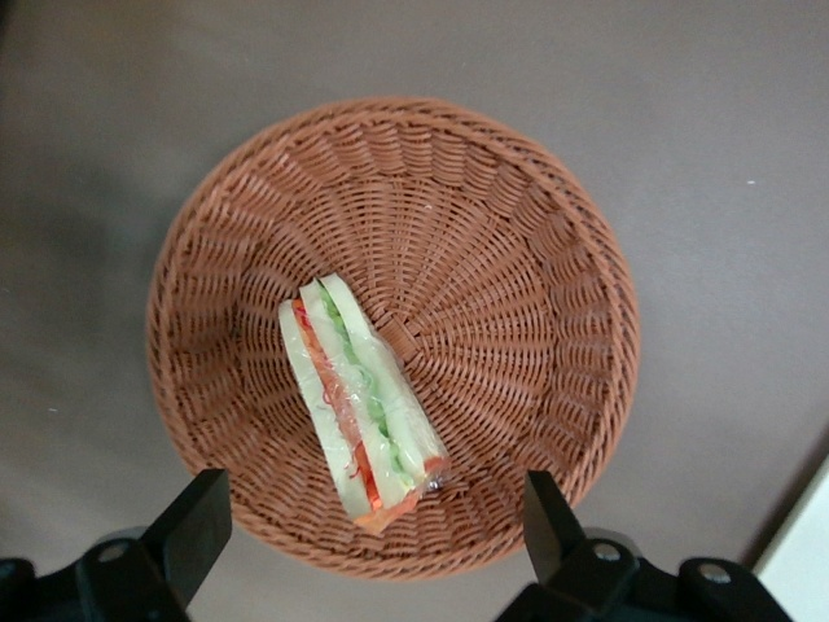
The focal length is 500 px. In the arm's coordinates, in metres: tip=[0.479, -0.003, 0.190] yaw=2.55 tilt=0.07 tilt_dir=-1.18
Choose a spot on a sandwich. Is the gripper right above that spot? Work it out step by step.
Sandwich: pixel (384, 452)
Spot straight below the gripper: (405, 390)
Gap right in the image: about -0.009 m
Gap up in the image: about -0.023 m
Image right, in the arm's axes = (cos(yaw), sin(yaw)) = (cos(2.55), sin(2.55)) = (-0.830, 0.558)
Image up, in the arm's axes = (-sin(yaw), cos(yaw)) = (-0.558, -0.830)
Move = gap right * image right + gap up * image up = -0.009 * (-0.830, 0.558) + (-0.023) * (-0.558, -0.830) = (0.020, 0.014) m
Goal = tip + move = (0.479, -0.003) + (0.020, 0.014) = (0.499, 0.011) m
Length of the move = sqrt(0.020^2 + 0.014^2) = 0.024 m
Lined up (within 0.02 m)? 0.024 >= 0.02, so no
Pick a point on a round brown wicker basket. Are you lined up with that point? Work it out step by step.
Round brown wicker basket: pixel (473, 249)
Spot straight below the gripper: (405, 390)
Gap right in the image: about 0.039 m
Gap up in the image: about 0.074 m
Image right, in the arm's axes = (cos(yaw), sin(yaw)) = (cos(2.55), sin(2.55)) = (-0.830, 0.558)
Image up, in the arm's axes = (-sin(yaw), cos(yaw)) = (-0.558, -0.830)
Move = gap right * image right + gap up * image up = 0.039 * (-0.830, 0.558) + 0.074 * (-0.558, -0.830) = (-0.074, -0.040) m
Goal = tip + move = (0.479, -0.003) + (-0.074, -0.040) = (0.405, -0.043) m
Length of the move = sqrt((-0.074)^2 + (-0.040)^2) = 0.084 m
Lined up (within 0.02 m)? 0.084 >= 0.02, so no
